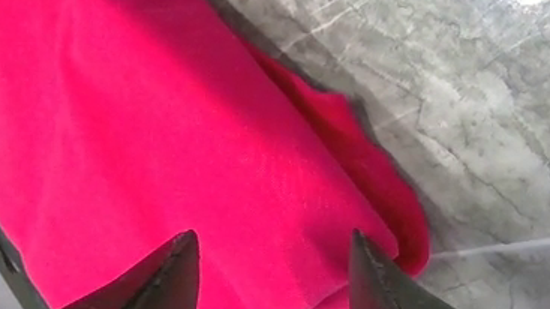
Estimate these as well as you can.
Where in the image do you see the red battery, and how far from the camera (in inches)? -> This image doesn't seem to have a red battery in it.
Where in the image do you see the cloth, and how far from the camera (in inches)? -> column 131, row 117, 7.7 inches
